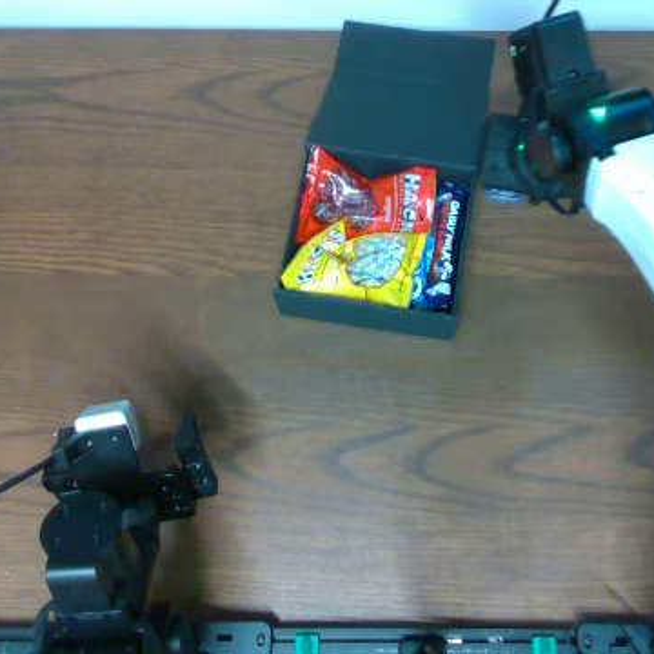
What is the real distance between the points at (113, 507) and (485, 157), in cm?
43.5
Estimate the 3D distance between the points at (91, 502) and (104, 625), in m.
0.09
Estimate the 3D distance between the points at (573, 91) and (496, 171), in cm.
13.5
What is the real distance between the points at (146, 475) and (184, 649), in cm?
15.8
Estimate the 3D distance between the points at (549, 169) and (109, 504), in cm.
40.5
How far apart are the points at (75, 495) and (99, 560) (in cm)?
5.9
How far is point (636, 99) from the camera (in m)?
0.60
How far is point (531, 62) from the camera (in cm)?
65.8
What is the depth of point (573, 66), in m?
0.64
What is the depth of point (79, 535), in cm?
58.5
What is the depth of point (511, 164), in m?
0.76
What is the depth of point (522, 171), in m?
0.74
